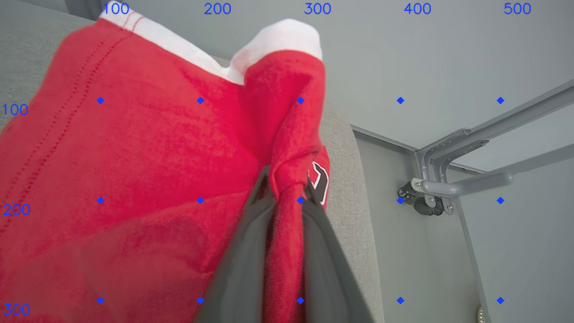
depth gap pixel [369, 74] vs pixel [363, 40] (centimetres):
7.3
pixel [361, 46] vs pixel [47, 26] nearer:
pixel [47, 26]
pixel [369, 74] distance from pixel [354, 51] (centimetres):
7.7
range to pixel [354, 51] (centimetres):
49.6
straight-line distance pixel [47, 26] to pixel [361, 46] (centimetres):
50.4
